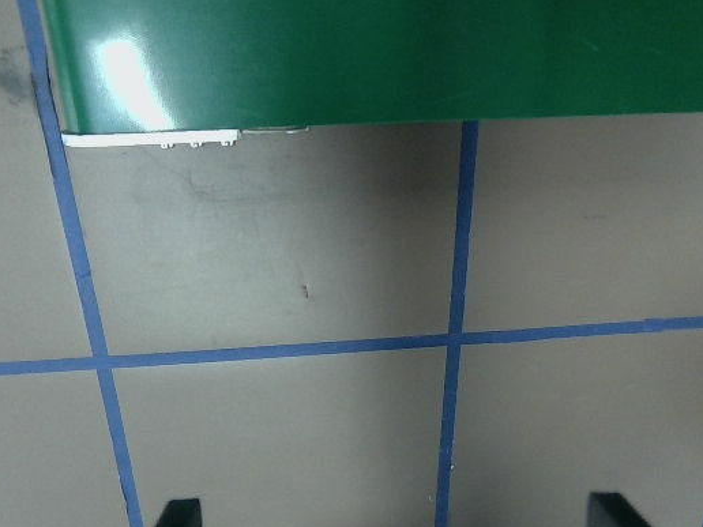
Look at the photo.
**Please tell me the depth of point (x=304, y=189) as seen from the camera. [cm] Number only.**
38.5

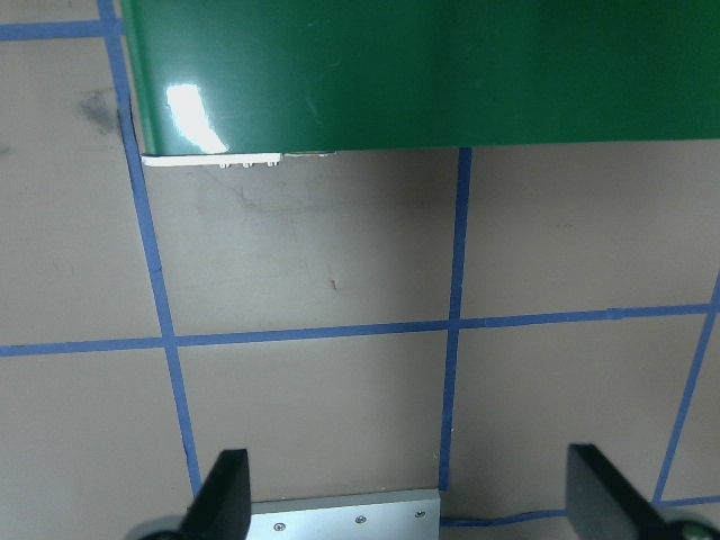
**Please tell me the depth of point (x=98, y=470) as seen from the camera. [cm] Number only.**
47.9

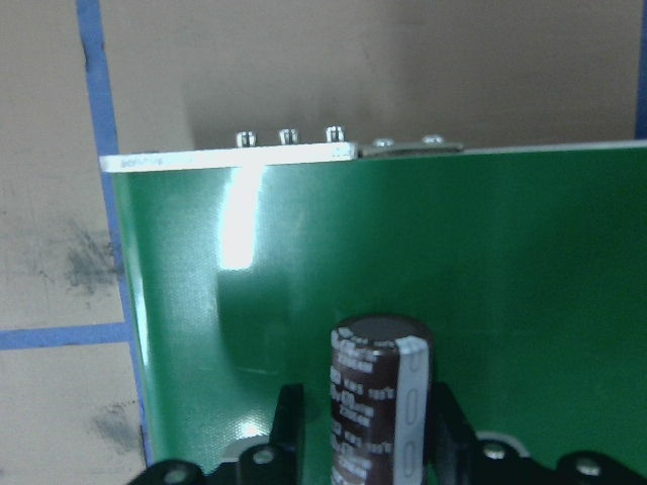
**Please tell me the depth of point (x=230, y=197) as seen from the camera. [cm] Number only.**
14.9

